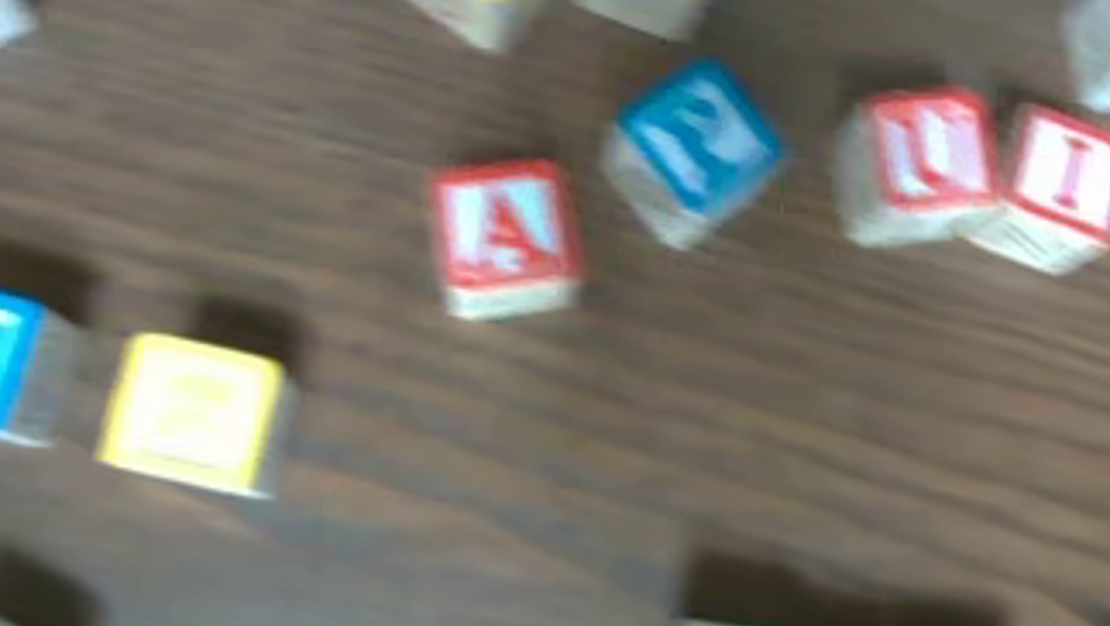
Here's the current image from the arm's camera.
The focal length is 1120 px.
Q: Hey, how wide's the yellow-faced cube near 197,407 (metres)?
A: Approx. 0.04 metres.
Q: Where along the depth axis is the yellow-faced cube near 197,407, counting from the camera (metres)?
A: Approx. 0.24 metres.
